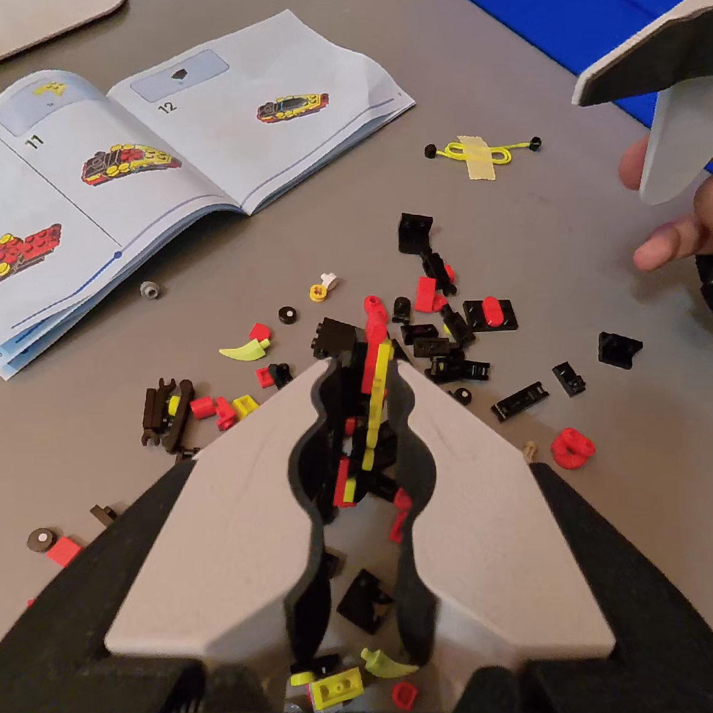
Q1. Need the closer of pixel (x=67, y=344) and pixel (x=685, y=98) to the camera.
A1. pixel (x=685, y=98)

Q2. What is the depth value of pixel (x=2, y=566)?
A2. 16.4 centimetres

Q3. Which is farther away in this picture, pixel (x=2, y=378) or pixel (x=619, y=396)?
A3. pixel (x=619, y=396)

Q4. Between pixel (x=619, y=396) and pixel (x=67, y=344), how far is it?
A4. 24.4 centimetres

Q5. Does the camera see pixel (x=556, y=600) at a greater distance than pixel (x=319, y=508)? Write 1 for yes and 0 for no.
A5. 0

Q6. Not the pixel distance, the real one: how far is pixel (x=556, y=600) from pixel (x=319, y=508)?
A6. 12.0 centimetres

